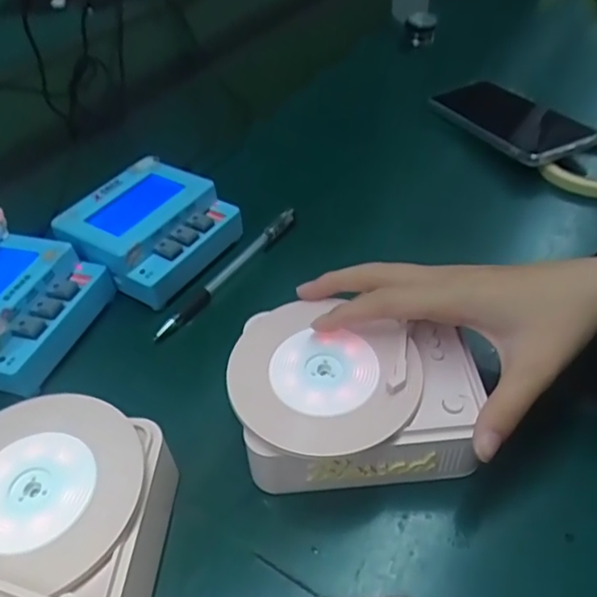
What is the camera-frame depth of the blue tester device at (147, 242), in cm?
43.4
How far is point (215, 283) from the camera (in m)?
0.42
